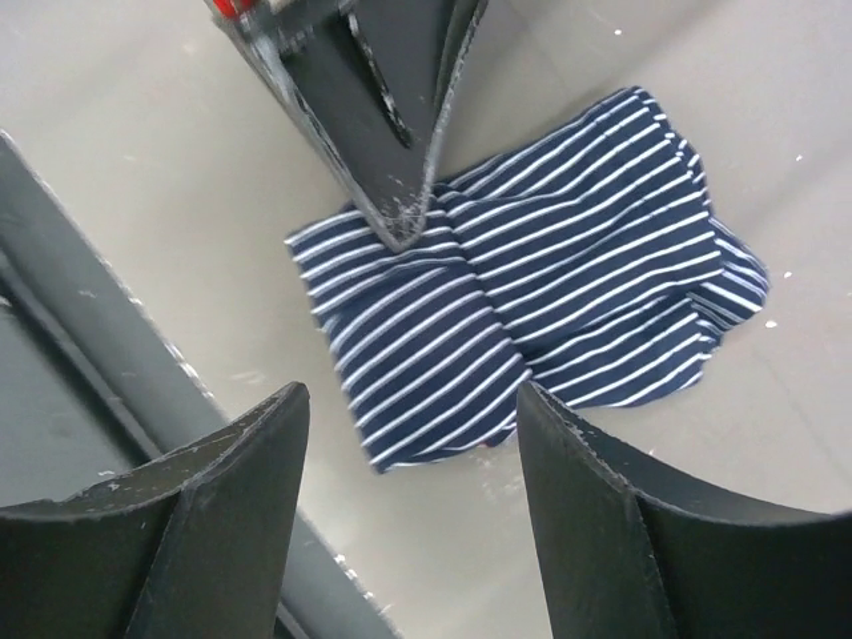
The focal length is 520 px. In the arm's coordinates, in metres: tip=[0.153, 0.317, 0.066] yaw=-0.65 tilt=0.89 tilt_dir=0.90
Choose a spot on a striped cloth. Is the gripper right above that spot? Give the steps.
Striped cloth: pixel (575, 266)
Going straight down, the gripper lands at: (411, 383)
Offset right in the picture: about 0.059 m
Offset up in the picture: about 0.042 m
Picture right, in the arm's axes = (cos(yaw), sin(yaw)) = (cos(-0.65), sin(-0.65)) = (0.796, -0.605)
Picture up, in the arm's axes = (-sin(yaw), cos(yaw)) = (0.605, 0.796)
Move = offset right * picture right + offset up * picture up = 0.059 * (0.796, -0.605) + 0.042 * (0.605, 0.796) = (0.072, -0.002) m
Goal = tip + move = (0.153, 0.317) + (0.072, -0.002) = (0.225, 0.315) m
Distance to move = sqrt(0.072^2 + (-0.002)^2) = 0.072 m
Lined up (within 0.02 m)? 0.072 >= 0.02, so no
